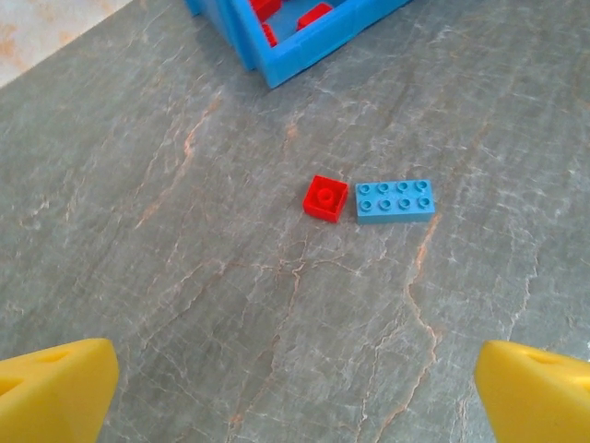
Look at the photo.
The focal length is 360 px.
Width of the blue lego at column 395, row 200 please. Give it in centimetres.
3.5 centimetres.
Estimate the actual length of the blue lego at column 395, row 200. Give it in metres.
0.064 metres.
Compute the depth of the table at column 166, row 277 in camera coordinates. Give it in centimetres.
33.3 centimetres.
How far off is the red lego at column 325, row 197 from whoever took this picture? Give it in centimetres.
32.9 centimetres.
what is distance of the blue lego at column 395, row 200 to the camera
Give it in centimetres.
30.9 centimetres.
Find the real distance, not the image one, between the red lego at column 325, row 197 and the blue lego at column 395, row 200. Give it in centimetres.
6.1 centimetres.
